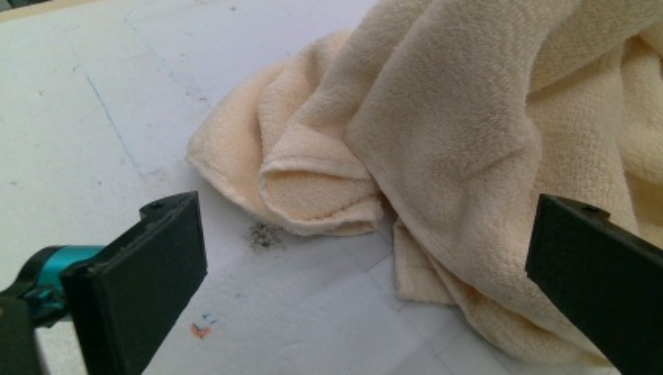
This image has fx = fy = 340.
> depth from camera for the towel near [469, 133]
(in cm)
Estimated at 12.8 centimetres.
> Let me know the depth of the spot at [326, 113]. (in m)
Roughly 0.169 metres.
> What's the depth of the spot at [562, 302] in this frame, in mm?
Depth: 80 millimetres.
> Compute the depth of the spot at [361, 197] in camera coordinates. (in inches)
6.8 inches from the camera.
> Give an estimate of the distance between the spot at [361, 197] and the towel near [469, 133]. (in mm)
It's about 64 millimetres.
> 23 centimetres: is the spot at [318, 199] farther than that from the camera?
no
